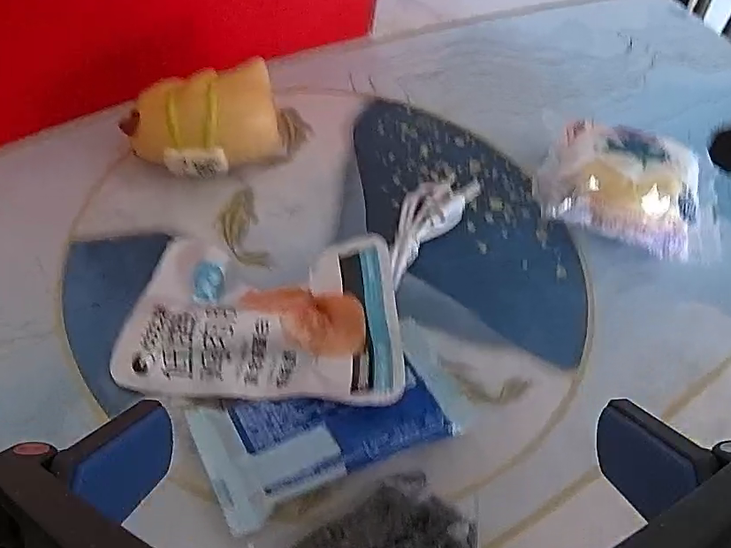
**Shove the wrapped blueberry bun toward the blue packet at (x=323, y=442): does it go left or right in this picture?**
Left

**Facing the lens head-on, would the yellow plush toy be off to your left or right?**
Right

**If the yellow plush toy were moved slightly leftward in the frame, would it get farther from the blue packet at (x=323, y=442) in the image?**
Yes

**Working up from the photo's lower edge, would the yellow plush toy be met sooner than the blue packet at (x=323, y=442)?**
No

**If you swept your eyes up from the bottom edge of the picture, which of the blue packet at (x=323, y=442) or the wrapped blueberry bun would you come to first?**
The blue packet

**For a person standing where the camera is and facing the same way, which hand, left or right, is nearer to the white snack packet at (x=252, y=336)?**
Left

